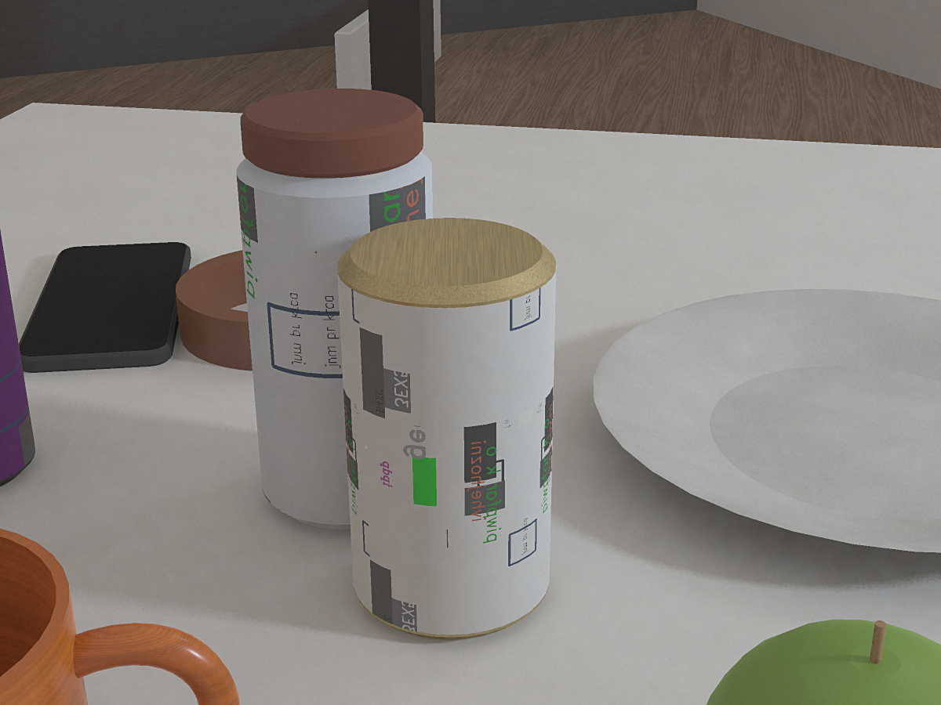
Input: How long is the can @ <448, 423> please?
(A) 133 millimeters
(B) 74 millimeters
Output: A
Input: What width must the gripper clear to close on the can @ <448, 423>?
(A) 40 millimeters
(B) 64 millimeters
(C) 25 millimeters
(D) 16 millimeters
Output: B
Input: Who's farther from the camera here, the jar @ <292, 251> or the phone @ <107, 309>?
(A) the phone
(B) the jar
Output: A
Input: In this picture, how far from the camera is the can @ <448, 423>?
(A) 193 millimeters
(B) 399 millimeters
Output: B
